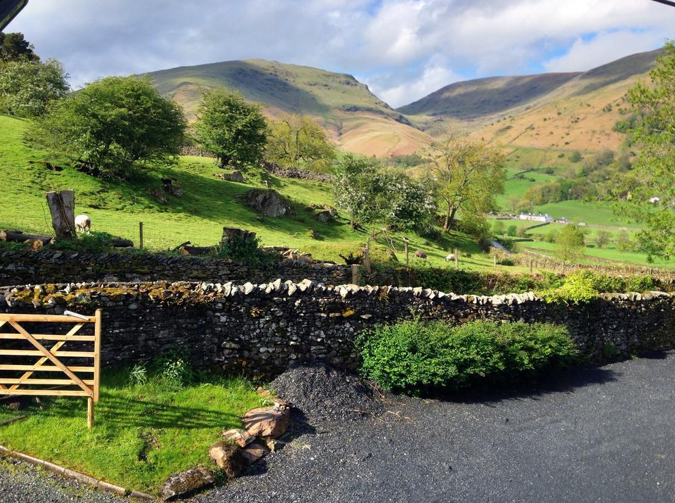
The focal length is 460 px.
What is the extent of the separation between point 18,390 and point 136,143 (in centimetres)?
2876

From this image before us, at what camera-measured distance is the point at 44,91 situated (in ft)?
152

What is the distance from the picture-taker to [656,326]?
1651 cm

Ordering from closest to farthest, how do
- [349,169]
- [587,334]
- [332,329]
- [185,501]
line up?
[185,501], [332,329], [587,334], [349,169]

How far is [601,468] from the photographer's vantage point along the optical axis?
29.2 feet

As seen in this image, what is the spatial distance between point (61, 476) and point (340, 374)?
236 inches

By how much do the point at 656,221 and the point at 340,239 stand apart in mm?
19373

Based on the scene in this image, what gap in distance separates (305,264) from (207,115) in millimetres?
32581

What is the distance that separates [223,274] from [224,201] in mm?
21202

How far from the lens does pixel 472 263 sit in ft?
99.0

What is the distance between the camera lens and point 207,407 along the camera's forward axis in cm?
921

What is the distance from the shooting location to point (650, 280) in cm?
1928

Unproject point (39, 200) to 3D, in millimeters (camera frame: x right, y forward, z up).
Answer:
(-16547, 25220, 2805)

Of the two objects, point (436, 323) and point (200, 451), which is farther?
point (436, 323)

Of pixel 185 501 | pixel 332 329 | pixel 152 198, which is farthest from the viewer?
pixel 152 198

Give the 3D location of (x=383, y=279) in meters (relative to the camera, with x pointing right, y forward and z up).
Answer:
(1.83, 17.94, -1.10)

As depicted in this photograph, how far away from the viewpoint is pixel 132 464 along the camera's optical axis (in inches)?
295

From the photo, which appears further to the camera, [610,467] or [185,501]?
[610,467]

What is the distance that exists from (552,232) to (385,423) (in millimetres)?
77239

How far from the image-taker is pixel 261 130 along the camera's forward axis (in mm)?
47514

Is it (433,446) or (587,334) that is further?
(587,334)

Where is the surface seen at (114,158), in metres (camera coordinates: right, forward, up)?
(-15.67, 31.95, 6.52)

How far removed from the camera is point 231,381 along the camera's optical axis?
10.4 metres
